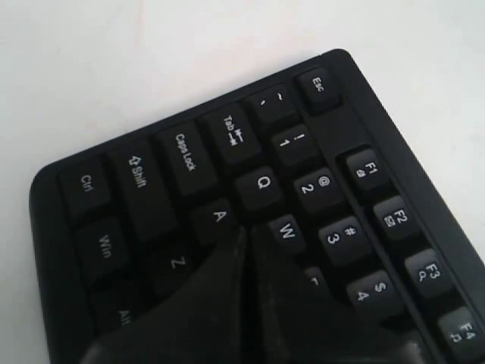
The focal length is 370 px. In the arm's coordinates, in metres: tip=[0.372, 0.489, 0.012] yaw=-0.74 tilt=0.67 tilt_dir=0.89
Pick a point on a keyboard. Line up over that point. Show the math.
Keyboard: pixel (298, 153)
Spot straight below the gripper: (247, 272)
Offset right in the image: about 0.019 m
Offset up in the image: about 0.042 m
Image right, in the arm's axes = (cos(yaw), sin(yaw)) = (cos(-0.74), sin(-0.74)) = (0.738, -0.674)
Image up, in the arm's axes = (-sin(yaw), cos(yaw)) = (0.674, 0.738)
Move = offset right * image right + offset up * image up = 0.019 * (0.738, -0.674) + 0.042 * (0.674, 0.738) = (0.042, 0.018) m
Target = tip + move = (0.372, 0.489) + (0.042, 0.018) = (0.414, 0.507) m
Distance to move = sqrt(0.042^2 + 0.018^2) = 0.046 m
Lined up to begin with (within 0.02 m)? 0.046 >= 0.02, so no
